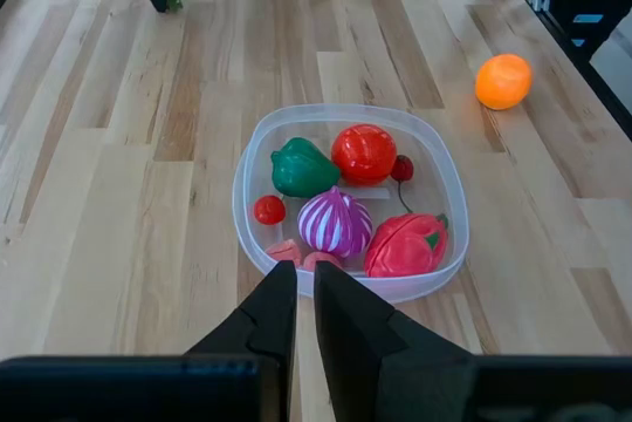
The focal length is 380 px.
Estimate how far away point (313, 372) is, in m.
0.267
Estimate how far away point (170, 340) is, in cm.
27.4
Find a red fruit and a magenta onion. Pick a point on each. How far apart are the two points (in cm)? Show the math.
Red fruit: pixel (405, 242), depth ≈ 26.7 cm
Magenta onion: pixel (335, 220), depth ≈ 28.2 cm
Gap across the image ≈ 5.0 cm
Depth gap = 28.2 − 26.7 = 1.5 cm
Total distance = √(gap across the image² + depth gap²) = √(5.0² + 1.5²) = 5.2 cm
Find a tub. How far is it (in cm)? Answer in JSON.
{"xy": [240, 199], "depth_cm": 33.9}
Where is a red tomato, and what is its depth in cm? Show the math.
Position in the image: (364, 154)
Opposite edges: (331, 155), (397, 155)
Size in the image = 397 − 331 = 66 px
Physical size ≈ 5.5 cm
Distance from the camera = focal length × physical size ÷ size in the image = 380 × 5.5 ÷ 66 = 31.7 cm
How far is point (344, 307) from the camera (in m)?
0.076
